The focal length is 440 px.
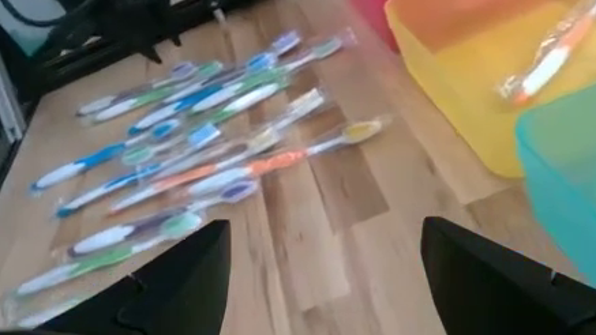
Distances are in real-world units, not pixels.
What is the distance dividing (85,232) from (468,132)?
0.34 m

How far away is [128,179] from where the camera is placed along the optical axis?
0.43 metres

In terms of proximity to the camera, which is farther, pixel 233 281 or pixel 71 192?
pixel 71 192

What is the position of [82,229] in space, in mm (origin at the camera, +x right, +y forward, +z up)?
(-199, 406, -57)

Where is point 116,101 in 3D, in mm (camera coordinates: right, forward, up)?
(-233, 562, 85)

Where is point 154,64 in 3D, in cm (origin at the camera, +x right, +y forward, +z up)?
(-19.7, 60.1, 14.2)

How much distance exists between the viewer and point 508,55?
1.227 feet

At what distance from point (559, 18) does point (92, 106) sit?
0.54m

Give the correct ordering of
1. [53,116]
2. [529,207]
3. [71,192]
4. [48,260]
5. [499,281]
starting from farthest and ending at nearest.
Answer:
[53,116] → [71,192] → [48,260] → [529,207] → [499,281]

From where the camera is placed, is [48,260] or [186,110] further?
[186,110]

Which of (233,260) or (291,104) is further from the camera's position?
(291,104)

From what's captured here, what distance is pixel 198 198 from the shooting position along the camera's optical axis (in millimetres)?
378

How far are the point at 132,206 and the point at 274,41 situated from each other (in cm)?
25.5

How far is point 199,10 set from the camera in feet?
2.09

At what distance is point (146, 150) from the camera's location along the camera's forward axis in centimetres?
45.6

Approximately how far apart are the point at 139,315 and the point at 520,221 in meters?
0.26

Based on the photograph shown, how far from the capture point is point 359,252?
29.3cm

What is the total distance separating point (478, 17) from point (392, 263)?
25.2cm

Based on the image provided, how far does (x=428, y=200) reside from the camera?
0.30 metres

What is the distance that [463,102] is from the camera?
0.30m

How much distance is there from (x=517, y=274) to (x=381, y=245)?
8.64 inches

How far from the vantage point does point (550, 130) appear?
24.7 centimetres

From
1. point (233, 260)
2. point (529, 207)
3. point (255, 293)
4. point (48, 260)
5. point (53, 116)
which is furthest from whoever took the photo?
point (53, 116)
